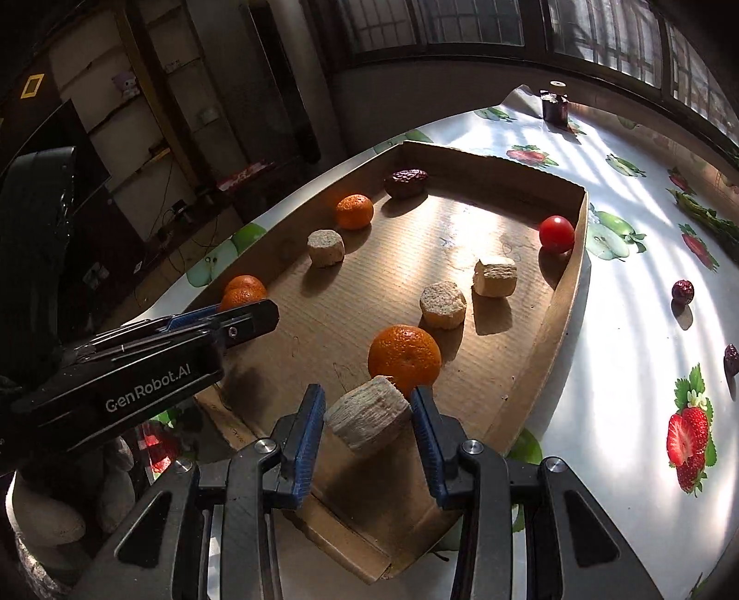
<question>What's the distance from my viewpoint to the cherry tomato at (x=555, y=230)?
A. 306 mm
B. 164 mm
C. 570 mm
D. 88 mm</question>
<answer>B.</answer>
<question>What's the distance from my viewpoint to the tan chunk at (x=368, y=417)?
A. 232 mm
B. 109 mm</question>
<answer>B.</answer>
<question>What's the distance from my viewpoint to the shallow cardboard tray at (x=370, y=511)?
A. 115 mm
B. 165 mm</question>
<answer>A.</answer>
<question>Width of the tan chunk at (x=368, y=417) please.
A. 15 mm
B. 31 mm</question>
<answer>B.</answer>
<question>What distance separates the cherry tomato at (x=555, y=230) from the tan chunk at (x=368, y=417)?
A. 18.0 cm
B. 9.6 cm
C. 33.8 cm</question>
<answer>A.</answer>
